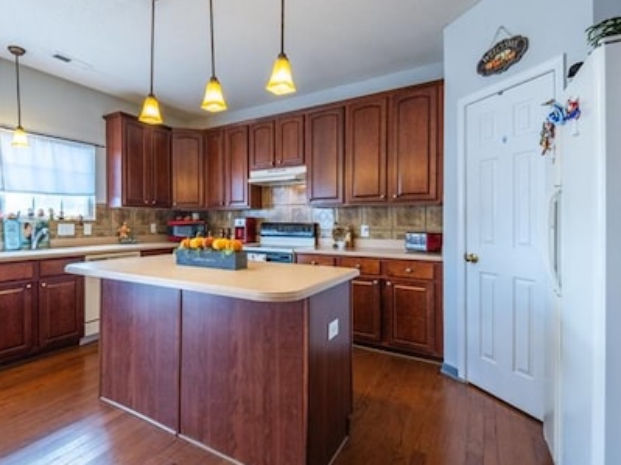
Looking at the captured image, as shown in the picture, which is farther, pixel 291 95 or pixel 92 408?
pixel 291 95

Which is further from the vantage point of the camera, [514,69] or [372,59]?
[372,59]

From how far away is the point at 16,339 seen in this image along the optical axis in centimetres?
262

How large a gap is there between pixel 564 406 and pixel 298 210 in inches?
125

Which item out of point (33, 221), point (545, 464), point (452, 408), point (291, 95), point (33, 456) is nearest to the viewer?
point (33, 456)

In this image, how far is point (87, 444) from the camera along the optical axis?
1787mm

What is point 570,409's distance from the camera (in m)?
1.68

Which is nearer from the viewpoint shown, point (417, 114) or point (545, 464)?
point (545, 464)

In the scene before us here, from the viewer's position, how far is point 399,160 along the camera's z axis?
3.62 m

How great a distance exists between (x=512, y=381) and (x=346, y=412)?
3.90 feet

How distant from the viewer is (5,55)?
285 centimetres

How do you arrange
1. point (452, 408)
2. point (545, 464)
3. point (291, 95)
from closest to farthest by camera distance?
point (545, 464)
point (452, 408)
point (291, 95)

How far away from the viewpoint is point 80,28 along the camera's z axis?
2.56 m

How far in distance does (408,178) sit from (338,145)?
2.63 ft

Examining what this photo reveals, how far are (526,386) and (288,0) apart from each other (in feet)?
9.60

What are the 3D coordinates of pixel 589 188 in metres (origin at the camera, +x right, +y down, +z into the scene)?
(0.91, -0.15, 1.42)

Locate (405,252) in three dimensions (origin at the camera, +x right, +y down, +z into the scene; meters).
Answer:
(0.83, 0.19, 3.65)

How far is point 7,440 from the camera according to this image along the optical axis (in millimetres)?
1725

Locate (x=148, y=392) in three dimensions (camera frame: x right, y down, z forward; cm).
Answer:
(-98, 96, 204)

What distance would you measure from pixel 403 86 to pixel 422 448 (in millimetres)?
3239

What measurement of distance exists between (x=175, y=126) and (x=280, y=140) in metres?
1.76

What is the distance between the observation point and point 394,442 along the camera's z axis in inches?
82.6

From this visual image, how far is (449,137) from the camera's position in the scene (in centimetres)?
309
